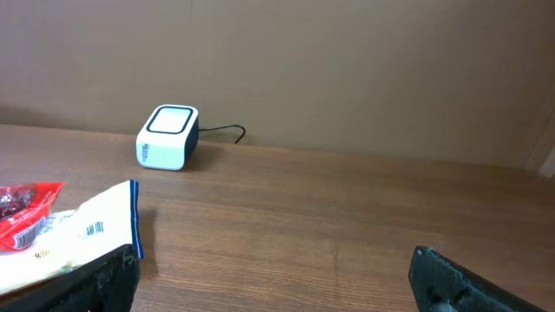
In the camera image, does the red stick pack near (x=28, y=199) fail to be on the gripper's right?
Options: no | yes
yes
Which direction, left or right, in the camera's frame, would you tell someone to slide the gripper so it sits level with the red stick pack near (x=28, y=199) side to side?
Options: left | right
left
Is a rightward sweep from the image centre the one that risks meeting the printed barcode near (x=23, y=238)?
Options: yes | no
no
